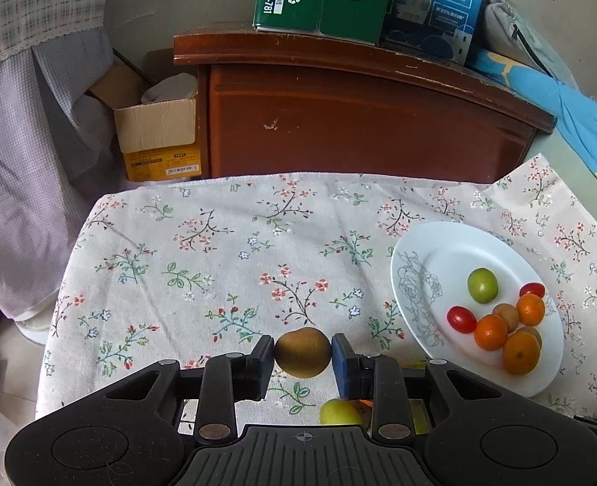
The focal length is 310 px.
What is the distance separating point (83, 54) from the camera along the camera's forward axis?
297mm

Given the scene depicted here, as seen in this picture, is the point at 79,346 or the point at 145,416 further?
the point at 79,346

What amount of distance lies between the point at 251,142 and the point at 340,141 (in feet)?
0.317

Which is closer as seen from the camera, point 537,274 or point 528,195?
point 537,274

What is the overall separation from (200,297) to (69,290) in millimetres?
121

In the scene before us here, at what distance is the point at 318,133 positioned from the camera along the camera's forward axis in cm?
31.2

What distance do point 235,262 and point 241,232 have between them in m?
0.036

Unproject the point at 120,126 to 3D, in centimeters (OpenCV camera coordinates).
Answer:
(-25.7, -17.2, 36.7)

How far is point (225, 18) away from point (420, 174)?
1.716 ft

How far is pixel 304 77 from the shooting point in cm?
26.3

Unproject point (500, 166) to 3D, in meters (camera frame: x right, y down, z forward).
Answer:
(0.296, -0.120, 0.371)

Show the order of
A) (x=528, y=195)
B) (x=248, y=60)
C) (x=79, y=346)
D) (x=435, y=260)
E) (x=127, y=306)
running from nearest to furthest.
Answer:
1. (x=79, y=346)
2. (x=127, y=306)
3. (x=248, y=60)
4. (x=435, y=260)
5. (x=528, y=195)

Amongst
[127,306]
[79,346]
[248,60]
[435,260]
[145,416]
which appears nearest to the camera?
[145,416]

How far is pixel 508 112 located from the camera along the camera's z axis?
291 mm

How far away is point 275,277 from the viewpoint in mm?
248

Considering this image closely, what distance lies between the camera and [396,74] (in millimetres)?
256

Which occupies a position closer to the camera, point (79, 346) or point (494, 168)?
point (79, 346)

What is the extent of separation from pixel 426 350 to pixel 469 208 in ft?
0.820

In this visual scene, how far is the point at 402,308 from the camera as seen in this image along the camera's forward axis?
219 millimetres

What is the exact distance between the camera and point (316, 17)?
21.6 cm

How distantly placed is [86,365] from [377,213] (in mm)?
302

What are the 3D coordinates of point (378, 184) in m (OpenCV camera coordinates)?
(0.094, -0.070, 0.348)

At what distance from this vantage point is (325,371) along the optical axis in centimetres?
19.4
